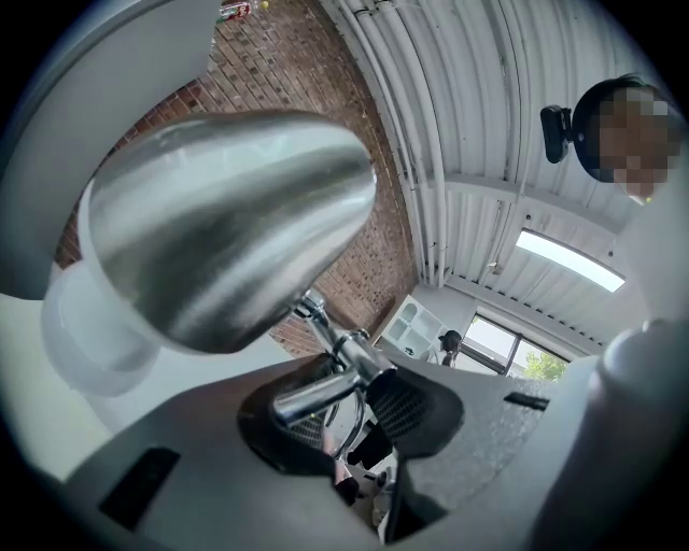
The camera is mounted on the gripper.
the depth at pixel <388, 128>?
1.13 m
Which one is deeper in the image, pixel <487, 363> or pixel <410, 166>?
pixel <487, 363>
Estimate depth: pixel <478, 318>.
2.39 m
Where along the depth axis is pixel <489, 343>, counting from the camera?
2.10 m
Could you estimate how far pixel <391, 232> is from the camera?
1.74 m
